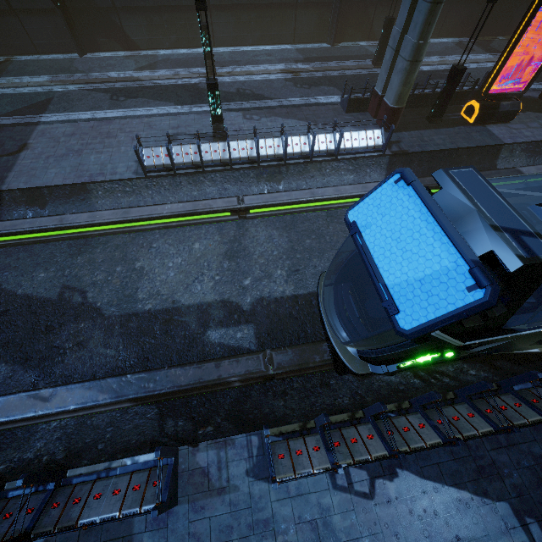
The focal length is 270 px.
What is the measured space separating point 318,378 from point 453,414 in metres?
3.28

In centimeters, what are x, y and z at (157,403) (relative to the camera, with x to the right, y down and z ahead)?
(-314, 368, 752)

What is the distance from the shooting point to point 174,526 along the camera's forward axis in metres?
5.36

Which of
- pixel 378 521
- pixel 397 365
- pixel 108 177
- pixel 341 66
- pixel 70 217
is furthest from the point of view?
pixel 341 66

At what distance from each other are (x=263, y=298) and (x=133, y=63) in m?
19.3

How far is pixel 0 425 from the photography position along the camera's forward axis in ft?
23.1

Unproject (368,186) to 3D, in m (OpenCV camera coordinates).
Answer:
(4.30, -3.70, 11.91)

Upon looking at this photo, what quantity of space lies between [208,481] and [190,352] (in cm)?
347

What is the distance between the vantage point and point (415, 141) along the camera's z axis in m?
13.3

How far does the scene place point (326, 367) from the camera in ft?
26.2

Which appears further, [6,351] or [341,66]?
[341,66]

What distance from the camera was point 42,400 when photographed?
6.91 m

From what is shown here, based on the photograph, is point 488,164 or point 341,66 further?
point 341,66

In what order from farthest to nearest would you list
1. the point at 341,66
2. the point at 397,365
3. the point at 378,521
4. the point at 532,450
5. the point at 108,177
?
the point at 341,66 > the point at 108,177 > the point at 532,450 > the point at 378,521 > the point at 397,365

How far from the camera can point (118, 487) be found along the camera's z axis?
5.33 m

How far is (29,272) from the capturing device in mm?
9945

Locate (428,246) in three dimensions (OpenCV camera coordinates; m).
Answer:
(2.25, -0.36, 3.88)

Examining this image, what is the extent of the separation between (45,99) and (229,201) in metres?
13.4

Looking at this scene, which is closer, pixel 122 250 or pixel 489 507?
pixel 489 507

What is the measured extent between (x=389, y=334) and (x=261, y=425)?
3.80m

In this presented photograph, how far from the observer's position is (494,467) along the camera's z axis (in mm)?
5988

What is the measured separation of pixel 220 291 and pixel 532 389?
896 cm

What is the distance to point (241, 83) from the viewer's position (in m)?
16.7
